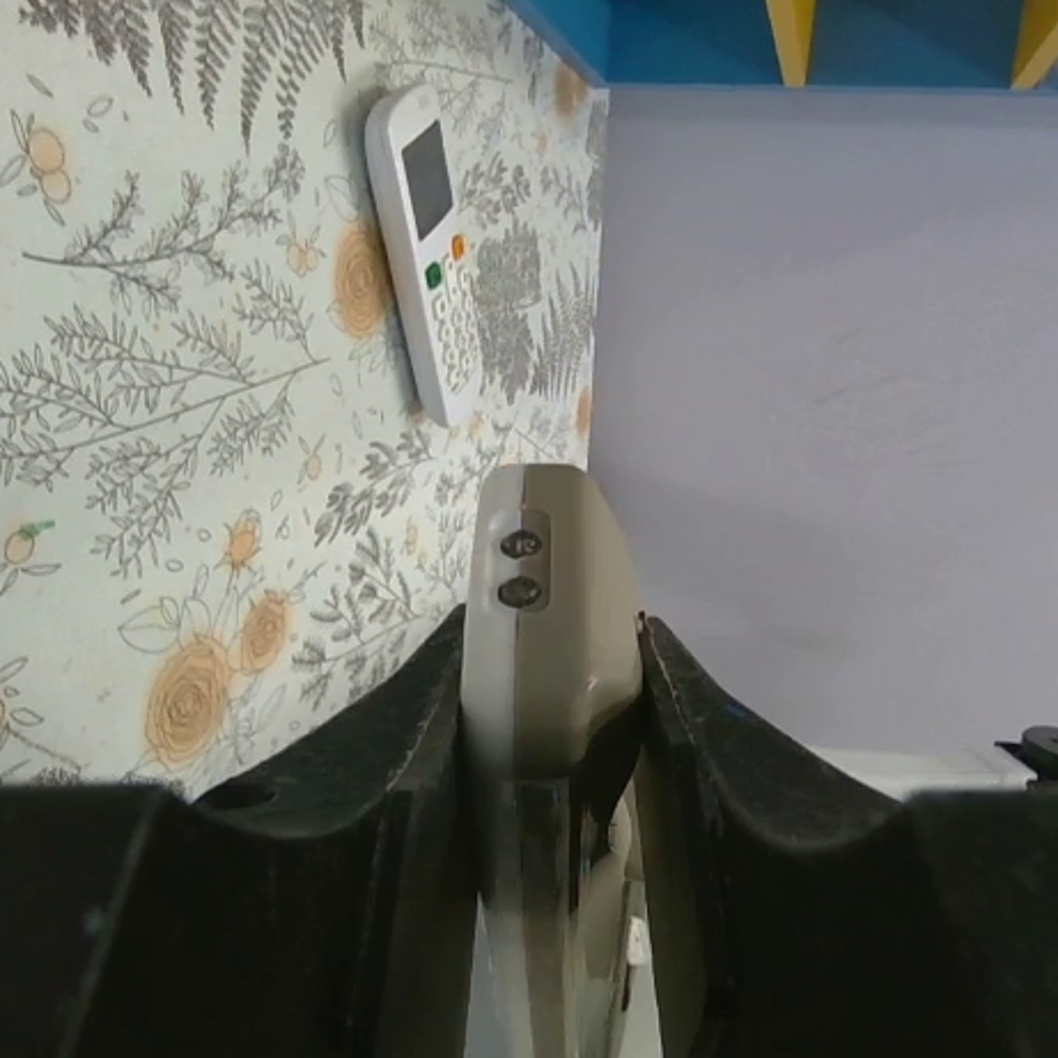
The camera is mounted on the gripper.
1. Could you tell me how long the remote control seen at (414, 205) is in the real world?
14.1 cm.
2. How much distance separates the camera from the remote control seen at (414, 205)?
34.5 cm.
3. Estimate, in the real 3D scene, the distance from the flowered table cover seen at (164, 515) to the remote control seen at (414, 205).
15.6 cm.
